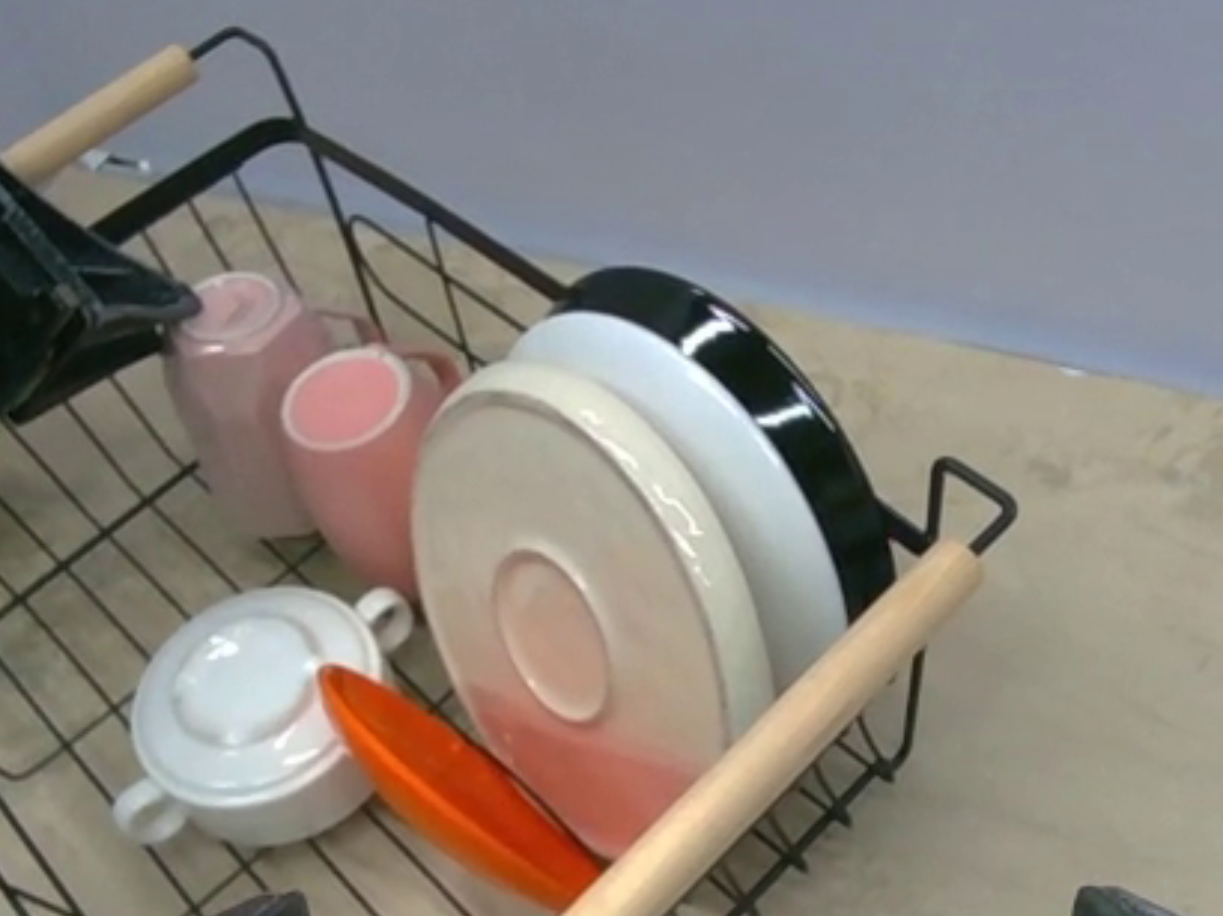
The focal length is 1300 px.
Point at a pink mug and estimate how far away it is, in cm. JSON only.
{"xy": [368, 395], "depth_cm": 55.1}
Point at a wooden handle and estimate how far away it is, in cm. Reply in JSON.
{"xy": [666, 863], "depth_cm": 34.4}
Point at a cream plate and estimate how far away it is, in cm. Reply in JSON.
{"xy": [580, 568], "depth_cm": 47.3}
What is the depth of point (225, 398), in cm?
58.2
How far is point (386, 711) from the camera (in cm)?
46.6
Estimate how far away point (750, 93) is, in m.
0.65
